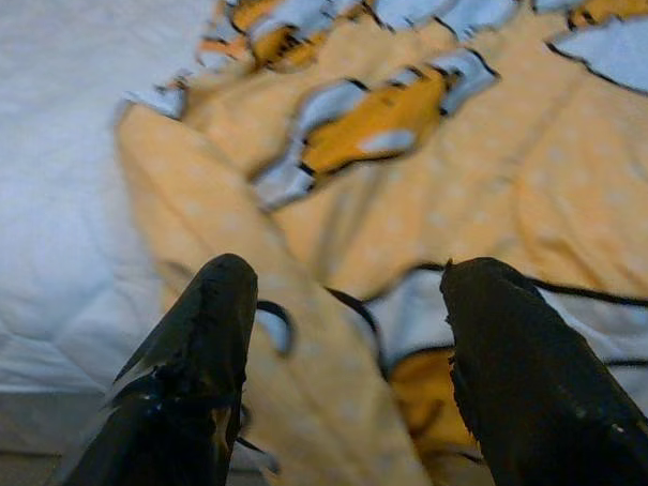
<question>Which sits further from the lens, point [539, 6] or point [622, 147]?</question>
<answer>point [539, 6]</answer>
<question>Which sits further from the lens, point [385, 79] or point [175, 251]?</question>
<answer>point [385, 79]</answer>
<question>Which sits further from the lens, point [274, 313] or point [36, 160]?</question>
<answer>point [36, 160]</answer>
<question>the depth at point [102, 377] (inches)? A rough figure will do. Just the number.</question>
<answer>14</answer>
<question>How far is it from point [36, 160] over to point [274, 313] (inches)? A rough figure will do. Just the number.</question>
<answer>14</answer>
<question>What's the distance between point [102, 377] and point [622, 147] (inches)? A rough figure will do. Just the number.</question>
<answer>17</answer>
